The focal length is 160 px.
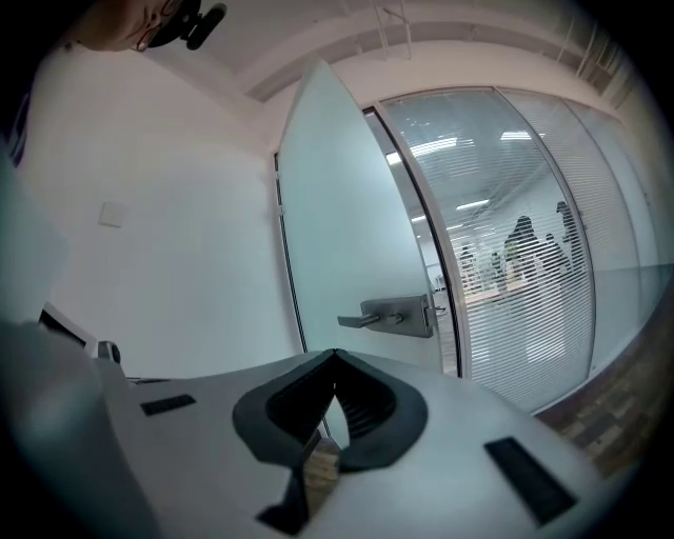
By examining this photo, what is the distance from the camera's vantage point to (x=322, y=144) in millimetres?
481

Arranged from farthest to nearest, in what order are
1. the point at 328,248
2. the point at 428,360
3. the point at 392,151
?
the point at 392,151 → the point at 328,248 → the point at 428,360

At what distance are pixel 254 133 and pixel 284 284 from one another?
1340 mm

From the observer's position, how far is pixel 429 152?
28.61 inches

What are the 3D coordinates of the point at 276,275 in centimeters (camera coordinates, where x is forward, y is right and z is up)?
(101.2, -40.1, -2.4)

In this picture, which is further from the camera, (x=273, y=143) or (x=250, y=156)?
(x=273, y=143)

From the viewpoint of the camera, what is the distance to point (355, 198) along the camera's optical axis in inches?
14.73

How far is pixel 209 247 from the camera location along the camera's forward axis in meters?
0.614

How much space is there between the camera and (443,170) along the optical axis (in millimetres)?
699

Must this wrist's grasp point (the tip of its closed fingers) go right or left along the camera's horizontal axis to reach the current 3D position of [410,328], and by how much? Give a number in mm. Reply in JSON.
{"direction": "right", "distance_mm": 137}

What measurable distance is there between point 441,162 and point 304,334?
133.8 centimetres

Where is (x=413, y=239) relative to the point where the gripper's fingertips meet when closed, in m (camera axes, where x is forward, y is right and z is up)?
(0.145, 0.137, 0.108)

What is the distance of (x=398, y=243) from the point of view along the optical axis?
28.2cm

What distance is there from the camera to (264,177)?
1080mm

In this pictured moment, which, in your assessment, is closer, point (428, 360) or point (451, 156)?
point (428, 360)

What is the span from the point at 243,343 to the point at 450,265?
107.1 centimetres

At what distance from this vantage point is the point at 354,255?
413 mm

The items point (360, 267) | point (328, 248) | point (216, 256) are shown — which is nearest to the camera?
point (360, 267)

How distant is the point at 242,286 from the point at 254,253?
0.226 m

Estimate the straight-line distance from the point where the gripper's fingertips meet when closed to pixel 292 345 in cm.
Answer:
100.0

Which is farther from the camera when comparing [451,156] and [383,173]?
[451,156]

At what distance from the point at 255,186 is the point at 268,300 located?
795mm

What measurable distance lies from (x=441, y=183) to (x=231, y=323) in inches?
50.56

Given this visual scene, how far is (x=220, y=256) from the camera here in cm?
66.6

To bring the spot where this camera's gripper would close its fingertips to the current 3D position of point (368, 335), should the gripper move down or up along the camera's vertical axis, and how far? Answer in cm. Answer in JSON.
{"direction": "down", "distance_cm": 11.3}

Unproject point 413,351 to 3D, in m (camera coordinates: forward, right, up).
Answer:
(0.275, 0.150, -0.156)

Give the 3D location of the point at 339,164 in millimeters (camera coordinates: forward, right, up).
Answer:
(410, 8, 311)
